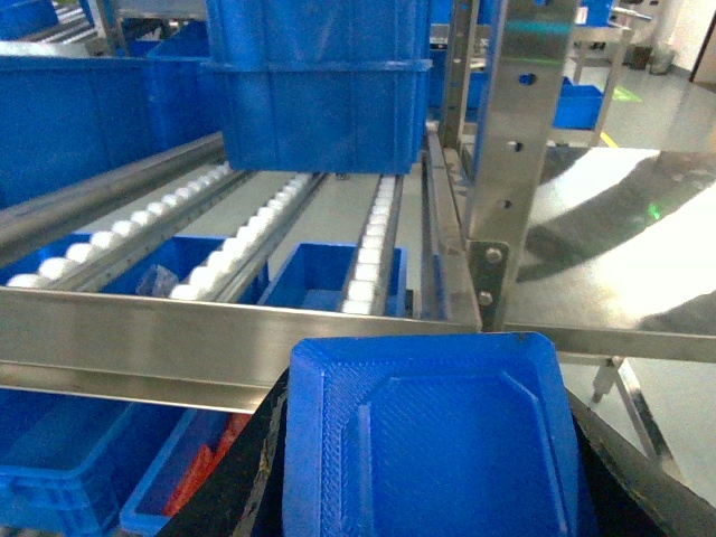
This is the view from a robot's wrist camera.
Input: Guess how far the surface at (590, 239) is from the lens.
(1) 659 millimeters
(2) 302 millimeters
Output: (1)
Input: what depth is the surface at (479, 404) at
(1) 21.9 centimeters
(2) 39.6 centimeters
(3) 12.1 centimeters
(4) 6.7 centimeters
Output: (4)
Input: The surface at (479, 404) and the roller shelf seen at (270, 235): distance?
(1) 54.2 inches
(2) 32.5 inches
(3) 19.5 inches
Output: (3)
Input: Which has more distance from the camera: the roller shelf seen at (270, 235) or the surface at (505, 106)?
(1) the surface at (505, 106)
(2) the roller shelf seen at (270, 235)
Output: (2)
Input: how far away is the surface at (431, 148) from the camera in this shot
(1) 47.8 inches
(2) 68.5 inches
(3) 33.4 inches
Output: (3)
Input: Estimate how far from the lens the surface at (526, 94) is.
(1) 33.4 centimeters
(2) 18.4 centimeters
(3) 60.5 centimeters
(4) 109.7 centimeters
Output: (1)
